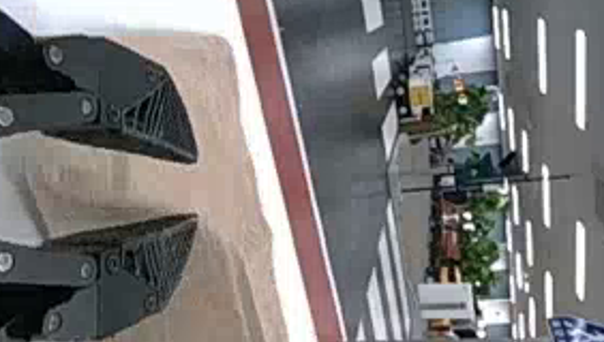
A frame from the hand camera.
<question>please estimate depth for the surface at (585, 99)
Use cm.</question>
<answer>550 centimetres</answer>
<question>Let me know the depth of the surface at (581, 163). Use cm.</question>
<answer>586 centimetres</answer>
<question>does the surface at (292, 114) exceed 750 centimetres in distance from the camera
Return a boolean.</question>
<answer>False</answer>
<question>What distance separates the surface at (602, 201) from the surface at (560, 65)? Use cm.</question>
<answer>253 centimetres</answer>
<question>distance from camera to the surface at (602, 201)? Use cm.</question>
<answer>509 centimetres</answer>
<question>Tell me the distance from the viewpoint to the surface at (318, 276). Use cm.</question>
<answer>324 centimetres</answer>
